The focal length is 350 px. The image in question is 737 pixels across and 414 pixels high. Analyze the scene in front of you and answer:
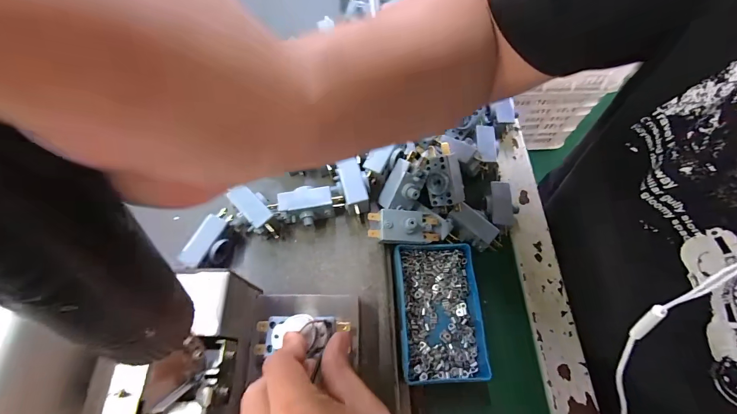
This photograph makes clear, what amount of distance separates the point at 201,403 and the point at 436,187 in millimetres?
239

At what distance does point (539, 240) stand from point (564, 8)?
8.30 inches

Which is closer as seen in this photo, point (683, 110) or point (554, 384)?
point (683, 110)

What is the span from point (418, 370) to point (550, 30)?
26.5cm

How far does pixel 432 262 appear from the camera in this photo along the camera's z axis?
1.059 feet

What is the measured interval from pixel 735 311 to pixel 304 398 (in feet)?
0.751

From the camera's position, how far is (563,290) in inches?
12.68

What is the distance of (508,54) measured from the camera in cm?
23.0

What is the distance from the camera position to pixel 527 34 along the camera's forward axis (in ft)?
0.729

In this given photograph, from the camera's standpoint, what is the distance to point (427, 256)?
1.062 feet

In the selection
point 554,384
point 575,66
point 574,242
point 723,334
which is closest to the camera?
point 723,334

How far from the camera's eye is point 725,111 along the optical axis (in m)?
0.175

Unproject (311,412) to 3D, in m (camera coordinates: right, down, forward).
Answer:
(-0.025, 0.091, 0.153)

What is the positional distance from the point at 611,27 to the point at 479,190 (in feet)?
0.594

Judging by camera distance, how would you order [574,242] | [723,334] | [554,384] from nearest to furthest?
[723,334] < [554,384] < [574,242]

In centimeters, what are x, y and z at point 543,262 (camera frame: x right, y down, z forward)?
(16.9, 5.4, 33.3)

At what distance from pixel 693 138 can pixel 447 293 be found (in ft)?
0.666

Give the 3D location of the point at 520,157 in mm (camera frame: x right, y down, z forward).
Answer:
(168, -55, 383)

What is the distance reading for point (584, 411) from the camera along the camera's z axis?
28.0 centimetres

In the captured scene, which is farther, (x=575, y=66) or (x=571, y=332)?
(x=571, y=332)

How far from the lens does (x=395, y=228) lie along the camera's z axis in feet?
0.976

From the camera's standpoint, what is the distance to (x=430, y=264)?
1.059 ft
